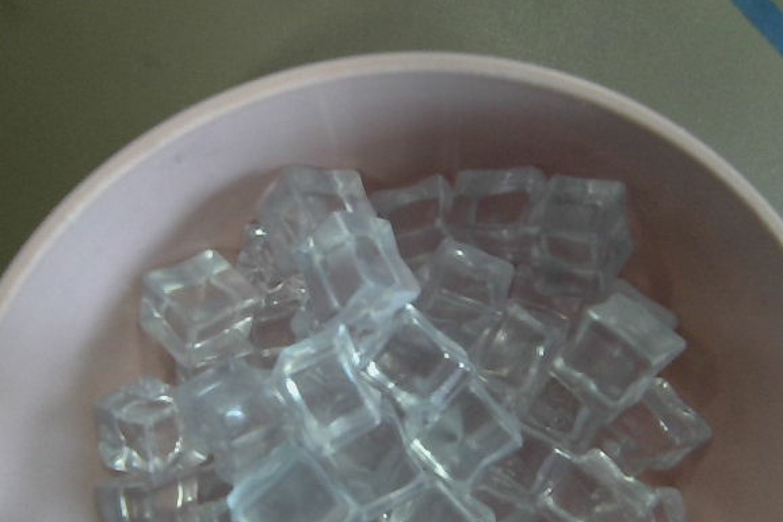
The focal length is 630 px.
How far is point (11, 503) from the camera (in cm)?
14.4
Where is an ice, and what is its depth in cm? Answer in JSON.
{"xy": [199, 301], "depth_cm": 17.0}
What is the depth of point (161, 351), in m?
0.18
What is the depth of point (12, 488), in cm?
14.4
